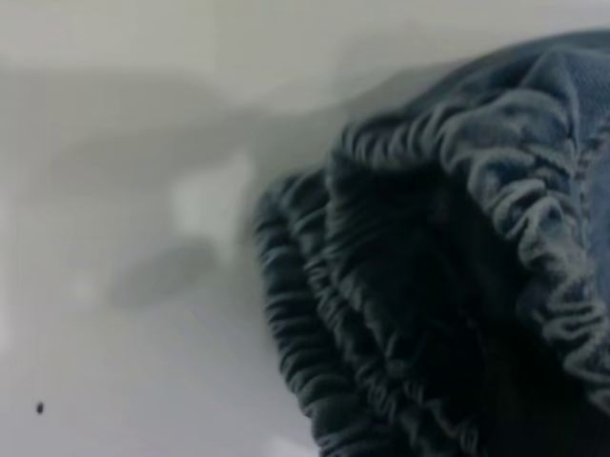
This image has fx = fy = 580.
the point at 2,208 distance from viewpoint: 0.151 m.
